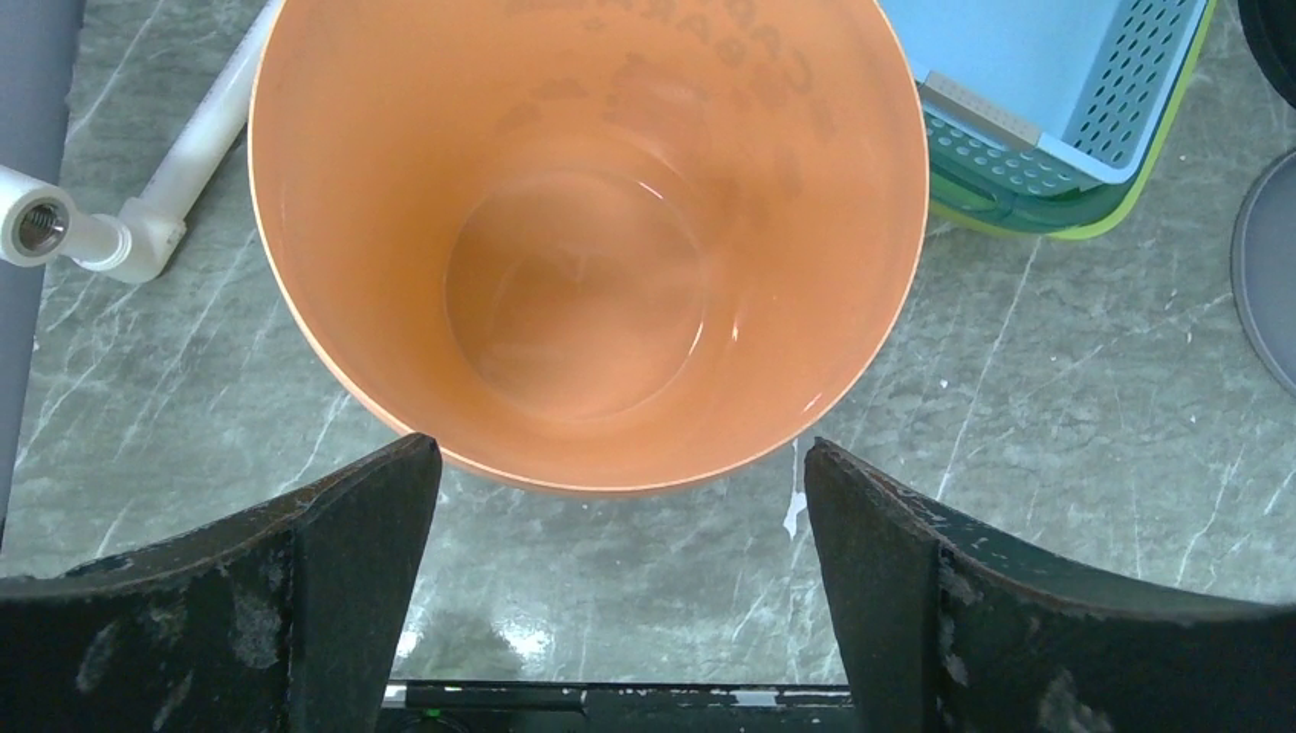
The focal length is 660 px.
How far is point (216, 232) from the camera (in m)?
0.432
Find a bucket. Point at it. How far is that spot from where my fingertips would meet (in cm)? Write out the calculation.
Where the fingertips would meet: at (619, 448), depth ≈ 14.9 cm
Bucket: at (592, 190), depth ≈ 47.2 cm
Forward = object depth - fingertip depth = 47.2 - 14.9 = 32.3 cm
Right of the fingertips ≈ -3.3 cm
Down from the fingertips ≈ -14.7 cm
Distance = √(forward² + right² + down²) = √(32.3² + (-3.3)² + (-14.7)²) = 35.6 cm
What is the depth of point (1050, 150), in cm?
39.9
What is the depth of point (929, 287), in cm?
50.9
